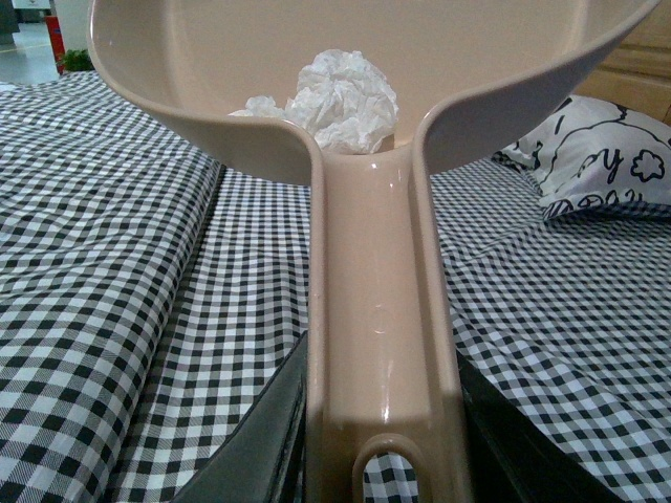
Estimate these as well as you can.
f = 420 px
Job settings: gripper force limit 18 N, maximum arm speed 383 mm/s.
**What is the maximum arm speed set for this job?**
The maximum arm speed is 383 mm/s.

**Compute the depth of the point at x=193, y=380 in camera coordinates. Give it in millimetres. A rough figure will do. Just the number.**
394

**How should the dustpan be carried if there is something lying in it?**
Keep it level and move slowly

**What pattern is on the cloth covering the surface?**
Black and white checks

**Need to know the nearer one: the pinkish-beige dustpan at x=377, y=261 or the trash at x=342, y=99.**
pinkish-beige dustpan

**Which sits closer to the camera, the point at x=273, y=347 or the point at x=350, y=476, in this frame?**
point at x=350, y=476

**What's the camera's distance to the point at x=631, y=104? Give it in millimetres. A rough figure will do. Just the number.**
1026

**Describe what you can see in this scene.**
A gripper is holding a pinkish-beige dustpan with a crumpled white piece of tissue or thin plastic visible just beyond its handle. Below is a surface covered in black and white checked fabric. A white pillow with black drawings lies at the right, and there is some greenery in the far background at the upper left.

